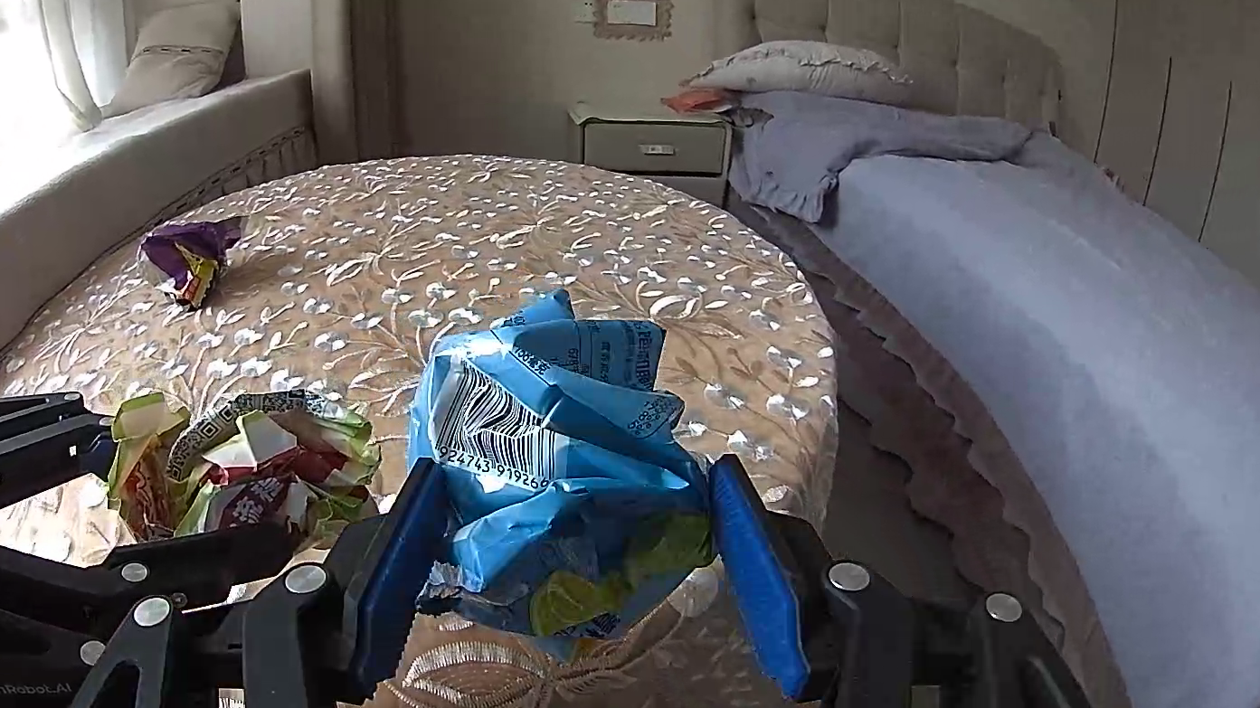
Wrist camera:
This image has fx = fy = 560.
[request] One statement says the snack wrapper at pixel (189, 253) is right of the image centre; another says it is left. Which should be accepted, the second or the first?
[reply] the second
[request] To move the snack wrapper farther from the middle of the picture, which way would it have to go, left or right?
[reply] left
